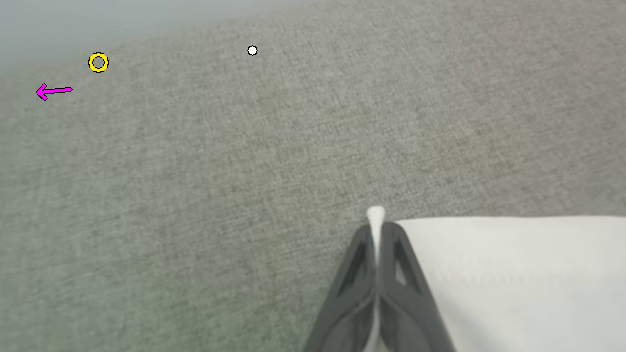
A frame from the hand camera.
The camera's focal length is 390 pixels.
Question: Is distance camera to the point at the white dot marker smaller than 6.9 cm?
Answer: No.

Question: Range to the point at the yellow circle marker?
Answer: Approximately 12.9 cm.

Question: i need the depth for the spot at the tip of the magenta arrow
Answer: Approximately 12.6 cm.

